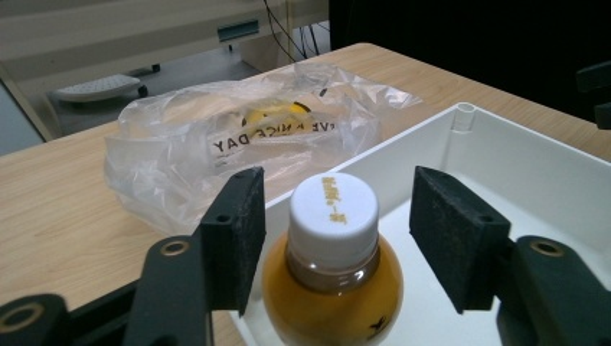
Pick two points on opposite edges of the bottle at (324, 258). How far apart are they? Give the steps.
Actual span: about 4.5 cm
Opposite edges: (265, 260), (396, 257)
Span in pixels = sqrt((396 - 265)^2 + (260 - 257)^2) = 131 px
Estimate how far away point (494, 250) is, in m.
0.071
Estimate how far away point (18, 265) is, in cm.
28.1
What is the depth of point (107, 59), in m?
1.247
